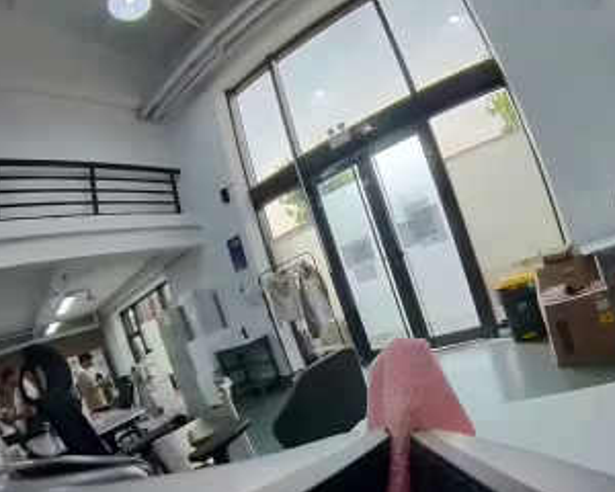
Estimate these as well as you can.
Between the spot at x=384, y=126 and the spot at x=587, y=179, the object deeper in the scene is the spot at x=384, y=126.
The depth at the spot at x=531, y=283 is 2.02 meters.
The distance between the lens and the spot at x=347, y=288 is 3.49 meters.
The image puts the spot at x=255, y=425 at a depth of 2.81 meters.
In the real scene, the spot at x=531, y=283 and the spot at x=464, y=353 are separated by 0.93 meters, point to point.
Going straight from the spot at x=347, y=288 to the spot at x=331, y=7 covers 3.35 meters.
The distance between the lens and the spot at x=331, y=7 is 3.37 meters.
